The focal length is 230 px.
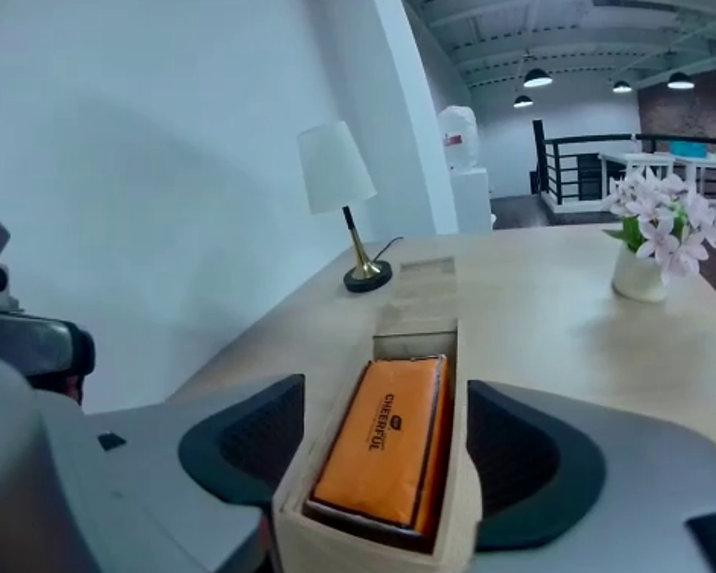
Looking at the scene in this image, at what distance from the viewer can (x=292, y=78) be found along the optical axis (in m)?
0.613

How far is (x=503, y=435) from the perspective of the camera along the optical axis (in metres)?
0.056

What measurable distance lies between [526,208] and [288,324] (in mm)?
3523

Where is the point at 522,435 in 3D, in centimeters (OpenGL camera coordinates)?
(4.4, -4.3, -4.8)

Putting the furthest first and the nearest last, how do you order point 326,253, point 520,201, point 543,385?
point 520,201 → point 326,253 → point 543,385

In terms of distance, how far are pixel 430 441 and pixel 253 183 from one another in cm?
67.6

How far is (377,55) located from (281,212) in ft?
2.604

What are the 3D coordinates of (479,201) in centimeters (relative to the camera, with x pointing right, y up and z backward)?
(82.9, 58.5, -137.3)

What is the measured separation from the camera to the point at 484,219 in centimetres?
142.4

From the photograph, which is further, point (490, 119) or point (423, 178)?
point (490, 119)

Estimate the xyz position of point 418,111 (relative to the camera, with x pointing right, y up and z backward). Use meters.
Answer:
(0.269, 0.834, -0.892)

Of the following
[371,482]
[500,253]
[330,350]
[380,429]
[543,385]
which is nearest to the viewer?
[371,482]

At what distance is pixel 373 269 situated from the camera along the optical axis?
22.38 inches

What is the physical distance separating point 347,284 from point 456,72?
4.836 metres

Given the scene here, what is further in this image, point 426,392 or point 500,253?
point 500,253

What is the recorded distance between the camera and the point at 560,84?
235.2cm

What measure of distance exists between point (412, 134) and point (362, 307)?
2.597 ft

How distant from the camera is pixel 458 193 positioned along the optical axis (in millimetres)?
1395

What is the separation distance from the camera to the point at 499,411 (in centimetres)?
5.9

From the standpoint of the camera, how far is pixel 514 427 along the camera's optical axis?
0.052 meters

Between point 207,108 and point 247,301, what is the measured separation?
50.9cm

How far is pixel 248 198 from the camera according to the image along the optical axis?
0.574 meters

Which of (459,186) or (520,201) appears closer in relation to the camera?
(459,186)
